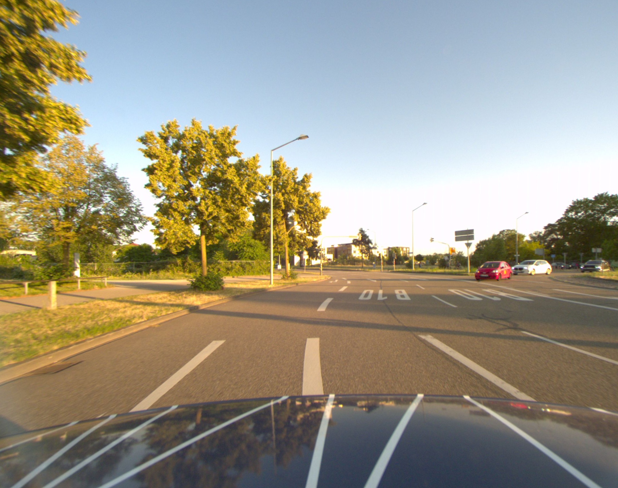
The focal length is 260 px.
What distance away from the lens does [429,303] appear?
30.4ft

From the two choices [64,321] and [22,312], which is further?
[22,312]

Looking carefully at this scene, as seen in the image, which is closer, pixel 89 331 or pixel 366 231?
pixel 89 331

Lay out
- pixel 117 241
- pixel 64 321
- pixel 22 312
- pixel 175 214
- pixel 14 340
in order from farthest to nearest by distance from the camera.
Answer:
pixel 117 241, pixel 175 214, pixel 22 312, pixel 64 321, pixel 14 340

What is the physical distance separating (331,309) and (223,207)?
7.90m

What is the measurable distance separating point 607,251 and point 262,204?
79787mm

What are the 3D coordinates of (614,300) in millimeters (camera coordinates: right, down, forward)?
(11292, 2056, 8530)

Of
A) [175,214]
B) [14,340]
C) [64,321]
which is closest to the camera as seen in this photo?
[14,340]

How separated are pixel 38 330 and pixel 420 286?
1647cm

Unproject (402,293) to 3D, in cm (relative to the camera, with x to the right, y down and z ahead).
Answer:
(469, 248, 1249)

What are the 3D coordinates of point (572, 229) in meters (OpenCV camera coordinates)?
(73.63, -4.15, 66.94)

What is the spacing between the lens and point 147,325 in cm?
729

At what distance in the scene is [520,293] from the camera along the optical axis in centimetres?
1132

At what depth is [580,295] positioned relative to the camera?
32.2ft

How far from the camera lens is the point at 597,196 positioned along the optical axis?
6377cm

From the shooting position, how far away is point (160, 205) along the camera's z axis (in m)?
14.4

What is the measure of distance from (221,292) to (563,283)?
20348mm

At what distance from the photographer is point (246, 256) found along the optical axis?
3698cm

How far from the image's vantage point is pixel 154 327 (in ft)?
24.0

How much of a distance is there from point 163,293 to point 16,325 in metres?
6.96

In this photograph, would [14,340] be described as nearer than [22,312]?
Yes

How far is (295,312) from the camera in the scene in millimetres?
8651

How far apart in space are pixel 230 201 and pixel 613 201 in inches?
3700
